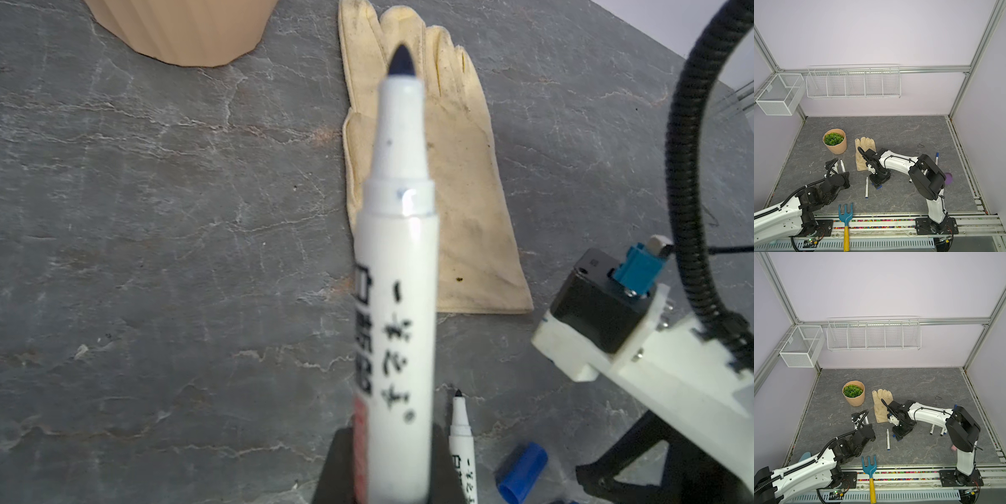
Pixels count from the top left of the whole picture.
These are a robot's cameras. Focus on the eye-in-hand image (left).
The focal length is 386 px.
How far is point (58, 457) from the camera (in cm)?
15.3
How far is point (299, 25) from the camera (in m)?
0.294
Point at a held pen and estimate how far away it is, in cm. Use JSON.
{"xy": [395, 311], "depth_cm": 5.6}
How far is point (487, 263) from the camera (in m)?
0.275
